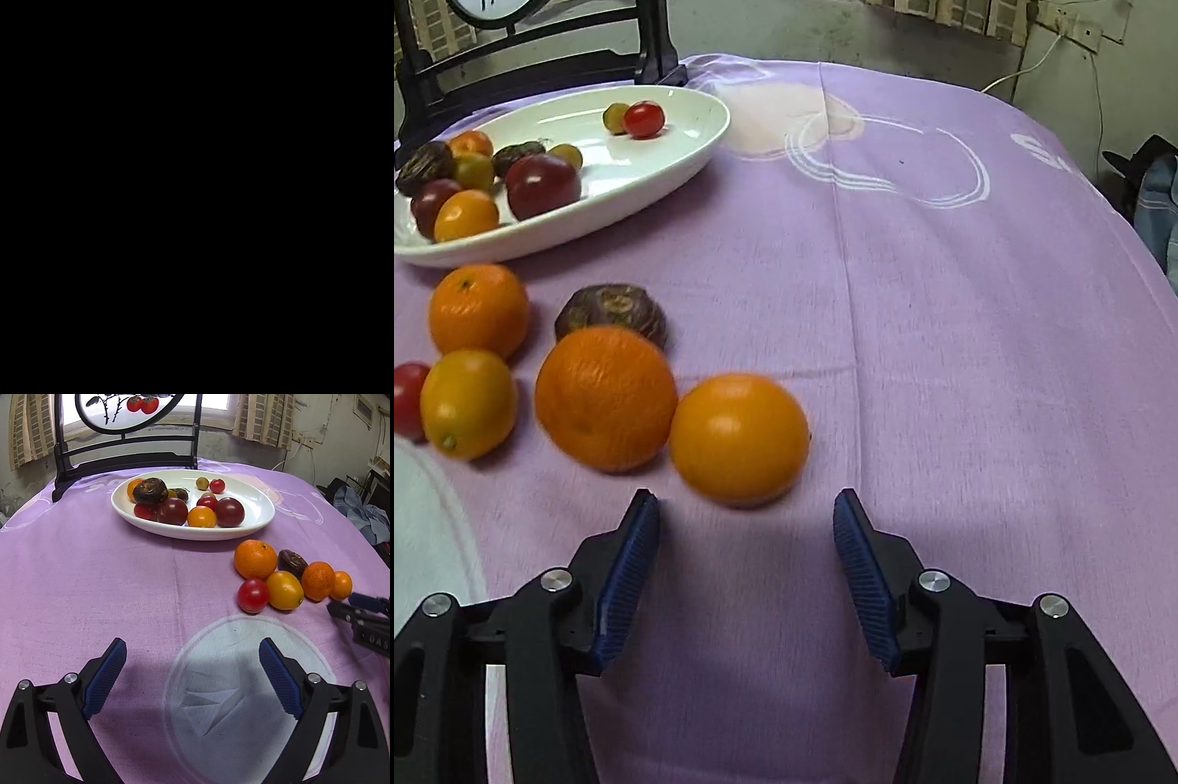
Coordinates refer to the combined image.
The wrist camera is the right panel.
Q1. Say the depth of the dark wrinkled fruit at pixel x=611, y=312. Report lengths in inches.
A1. about 5.6 inches

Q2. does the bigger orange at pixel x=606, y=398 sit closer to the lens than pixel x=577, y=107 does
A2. yes

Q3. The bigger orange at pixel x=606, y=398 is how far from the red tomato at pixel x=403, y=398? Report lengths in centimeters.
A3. about 9.2 centimeters

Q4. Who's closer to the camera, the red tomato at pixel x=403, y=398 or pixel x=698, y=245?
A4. the red tomato at pixel x=403, y=398

